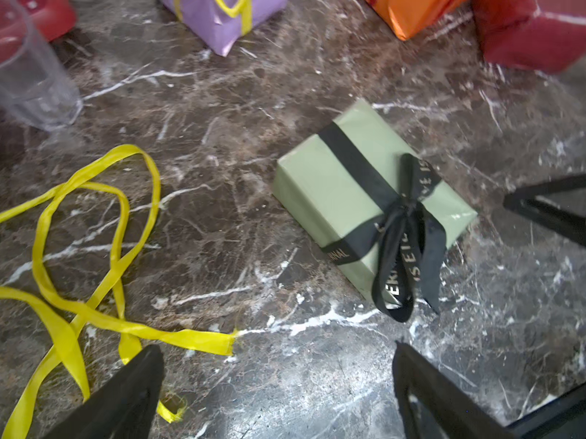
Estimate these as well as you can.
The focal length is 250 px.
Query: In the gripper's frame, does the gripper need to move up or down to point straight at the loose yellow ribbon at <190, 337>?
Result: down
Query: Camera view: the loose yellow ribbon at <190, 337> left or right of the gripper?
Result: left
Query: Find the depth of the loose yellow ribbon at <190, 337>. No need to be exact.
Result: around 10 inches
